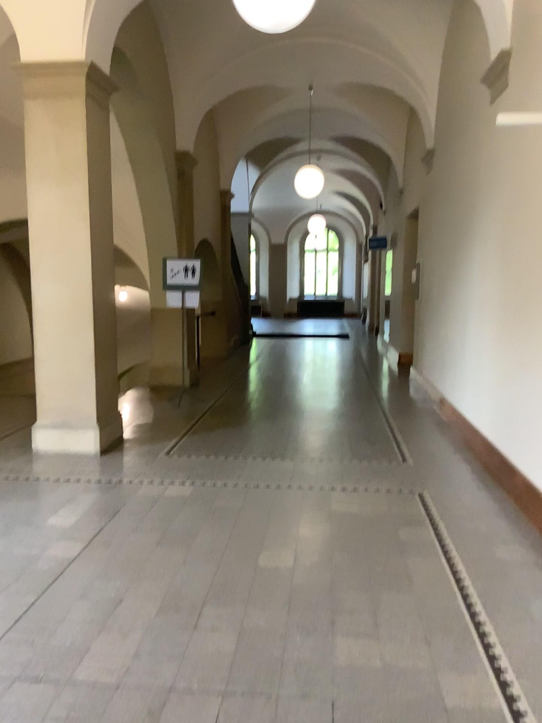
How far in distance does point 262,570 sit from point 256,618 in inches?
19.4

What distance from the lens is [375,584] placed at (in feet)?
10.4

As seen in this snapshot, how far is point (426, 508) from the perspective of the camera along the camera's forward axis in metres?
4.29

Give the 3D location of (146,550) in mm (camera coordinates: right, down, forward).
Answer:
(-727, 1165, 3551)

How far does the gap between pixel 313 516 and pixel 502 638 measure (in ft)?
5.31

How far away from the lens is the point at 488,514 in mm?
4152

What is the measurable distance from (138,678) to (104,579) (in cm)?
90

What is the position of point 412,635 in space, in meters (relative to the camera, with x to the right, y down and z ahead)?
(0.64, 1.27, 2.70)

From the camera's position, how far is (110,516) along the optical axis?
13.4ft

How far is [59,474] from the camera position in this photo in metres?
4.91

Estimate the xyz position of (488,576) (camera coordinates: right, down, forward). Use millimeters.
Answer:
(1192, 1214, 3277)

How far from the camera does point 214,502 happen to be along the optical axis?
4.38 metres

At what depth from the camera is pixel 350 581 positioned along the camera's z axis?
126 inches

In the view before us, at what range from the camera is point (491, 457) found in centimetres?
463

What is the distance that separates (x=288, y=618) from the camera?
2.83m
